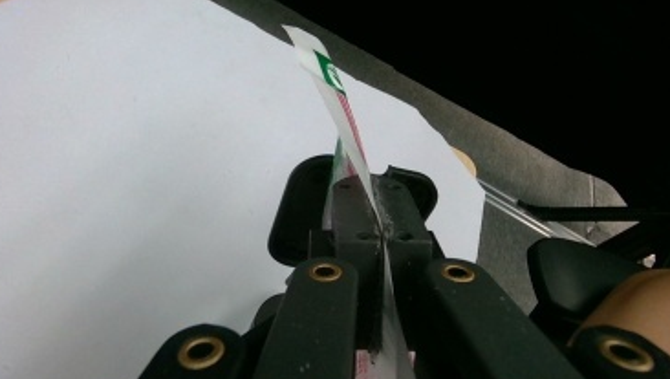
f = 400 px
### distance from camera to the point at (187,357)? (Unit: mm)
Around 54 millimeters.

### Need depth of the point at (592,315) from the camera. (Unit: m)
The camera is 0.332 meters from the point at (592,315).

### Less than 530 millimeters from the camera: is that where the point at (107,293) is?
Yes

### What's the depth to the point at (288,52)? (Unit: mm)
It's 455 millimeters away.

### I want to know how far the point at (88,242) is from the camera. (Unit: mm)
I'd estimate 270 millimeters.

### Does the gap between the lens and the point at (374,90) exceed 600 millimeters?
No

